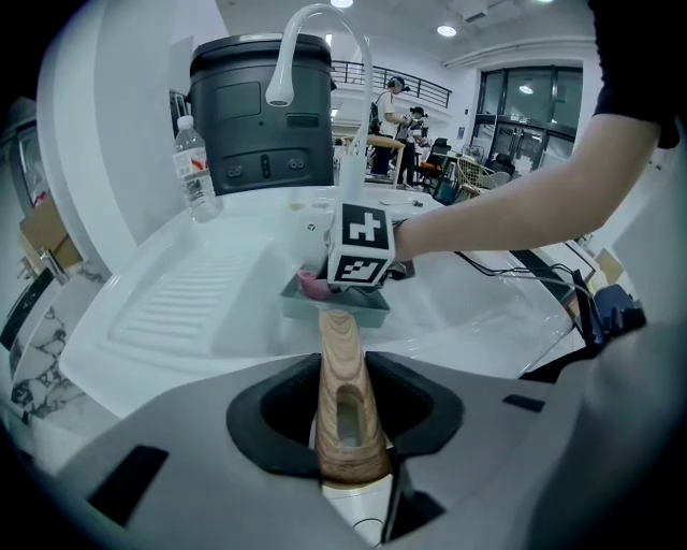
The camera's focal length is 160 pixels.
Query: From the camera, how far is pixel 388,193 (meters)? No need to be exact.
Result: 0.43
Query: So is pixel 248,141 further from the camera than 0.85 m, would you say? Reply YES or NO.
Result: NO
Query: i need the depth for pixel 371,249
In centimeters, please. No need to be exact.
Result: 16
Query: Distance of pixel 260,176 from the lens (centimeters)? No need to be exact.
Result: 51
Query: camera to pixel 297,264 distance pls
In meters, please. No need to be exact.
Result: 0.38
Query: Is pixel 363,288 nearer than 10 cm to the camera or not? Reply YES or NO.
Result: NO
